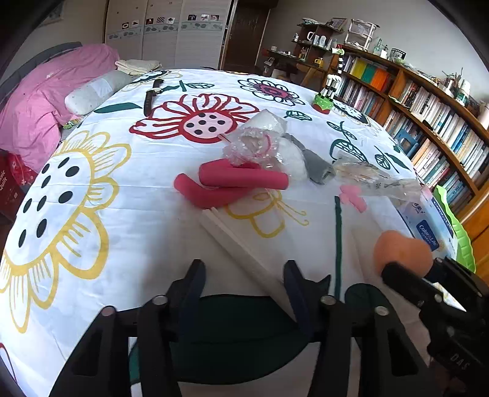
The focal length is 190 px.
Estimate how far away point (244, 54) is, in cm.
329.9
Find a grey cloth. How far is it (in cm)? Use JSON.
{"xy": [318, 168], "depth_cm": 17.8}
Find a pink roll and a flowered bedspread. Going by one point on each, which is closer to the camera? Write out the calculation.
Pink roll: pixel (204, 199), depth ≈ 14.4 cm
Flowered bedspread: pixel (104, 231), depth ≈ 11.9 cm
Depths: 11.9 < 14.4
Closer: flowered bedspread
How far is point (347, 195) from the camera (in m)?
0.20
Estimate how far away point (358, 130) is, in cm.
34.6
